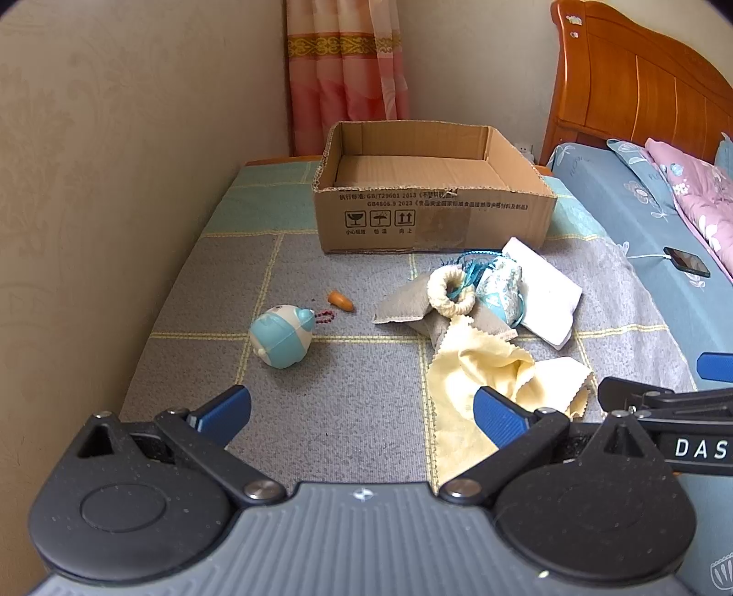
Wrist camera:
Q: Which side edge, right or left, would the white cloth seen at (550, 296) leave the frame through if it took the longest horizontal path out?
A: Left
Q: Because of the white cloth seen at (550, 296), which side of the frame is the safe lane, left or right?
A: Left
